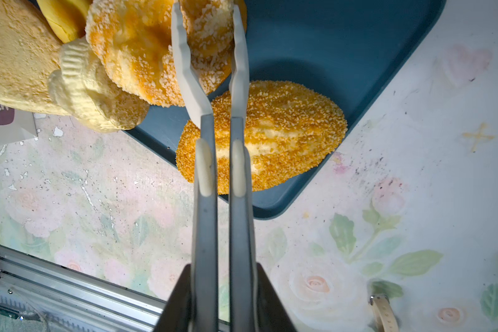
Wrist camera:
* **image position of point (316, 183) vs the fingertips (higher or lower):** Higher.
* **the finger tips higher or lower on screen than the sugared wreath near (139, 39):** Lower.
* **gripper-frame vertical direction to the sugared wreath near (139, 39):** Up.
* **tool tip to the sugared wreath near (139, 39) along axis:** 94 millimeters.
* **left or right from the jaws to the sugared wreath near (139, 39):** Left.
